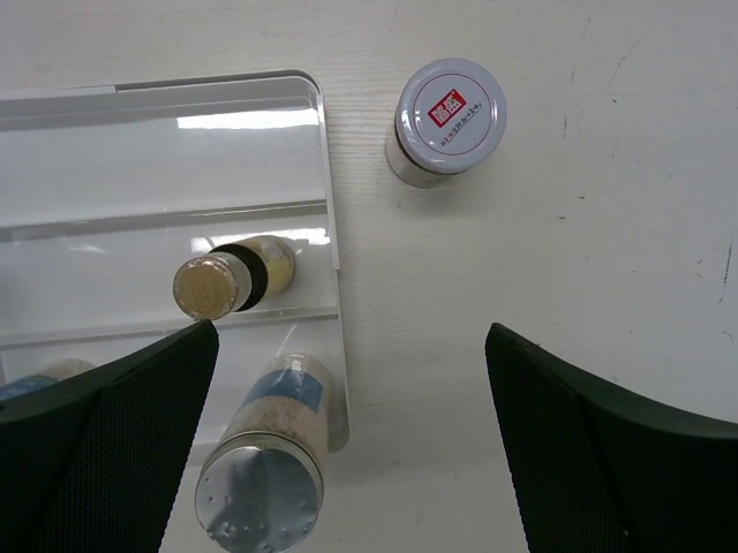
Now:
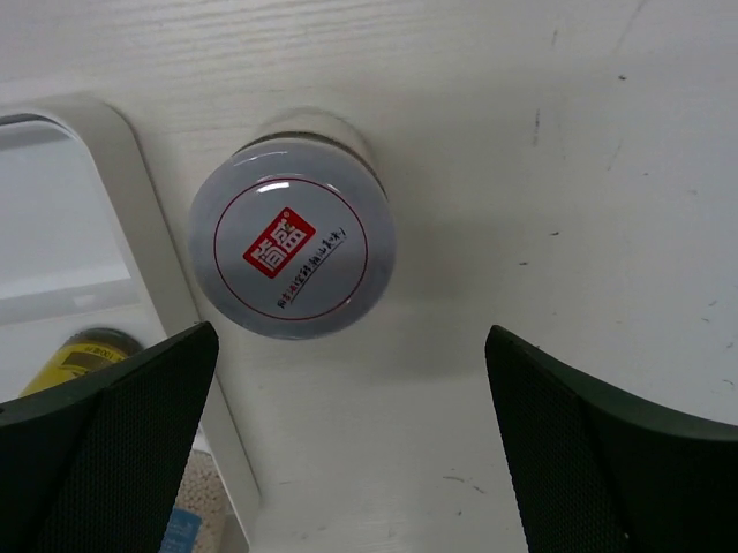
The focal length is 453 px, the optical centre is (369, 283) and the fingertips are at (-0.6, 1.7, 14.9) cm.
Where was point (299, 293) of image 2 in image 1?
[453, 138]
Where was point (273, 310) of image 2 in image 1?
[438, 147]
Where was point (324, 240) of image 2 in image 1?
[470, 108]
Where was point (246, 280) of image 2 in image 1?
[427, 127]
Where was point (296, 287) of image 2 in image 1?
[452, 134]
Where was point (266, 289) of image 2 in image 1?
[436, 134]
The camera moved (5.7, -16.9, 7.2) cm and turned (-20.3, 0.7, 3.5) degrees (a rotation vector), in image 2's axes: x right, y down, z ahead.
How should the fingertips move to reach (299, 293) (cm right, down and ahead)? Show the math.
Match in image 1: (453, 138)
Lens distortion: small
With the camera's turn undone = (453, 138) rotated by (20.3, -0.7, -3.5) degrees = (448, -77)
Parallax in y = -77 − 293 = -370 px
Pixels from centre = -77 − 283 = -360 px
Depth = (focal length × move down − pixels from centre × move ahead) ÷ parallax = (453 × (-16.9) − (-360) × 7.2) ÷ (-370) = (-7655.7 − (-2592)) ÷ (-370) = -5063.7 ÷ (-370) = 13.7 cm
Right of the camera = (x − centre x) × depth ÷ focal length = (299 − 369) × 13.7 ÷ 453 = -2.1 cm
Down from the camera = (y − centre y) × depth ÷ focal length = (293 − 283) × 13.7 ÷ 453 = 0.3 cm
From the fingertips = (right, down, depth) − fingertips = (-2.1, 0.3, 13.7) − (-0.6, 1.7, 14.9) = (-1.5, -1.4, -1.2) cm
Between the fingers? no
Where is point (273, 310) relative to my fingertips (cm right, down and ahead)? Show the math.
Match in image 1: (438, 147)
Lens distortion: small
With the camera's turn undone = (438, 147) rotated by (20.3, -0.7, -3.5) degrees = (430, -63)
Parallax in y = -63 − 310 = -373 px
Pixels from centre = -63 − 283 = -346 px
Depth = (focal length × move down − pixels from centre × move ahead) ÷ parallax = (453 × (-16.9) − (-346) × 7.2) ÷ (-373) = (-7655.7 − (-2491.2)) ÷ (-373) = -5164.5 ÷ (-373) = 13.8 cm
Right of the camera = (x − centre x) × depth ÷ focal length = (273 − 369) × 13.8 ÷ 453 = -2.9 cm
Down from the camera = (y − centre y) × depth ÷ focal length = (310 − 283) × 13.8 ÷ 453 = 0.8 cm
From the fingertips = (right, down, depth) − fingertips = (-2.9, 0.8, 13.8) − (-0.6, 1.7, 14.9) = (-2.3, -0.9, -1.1) cm
Between the fingers? maybe
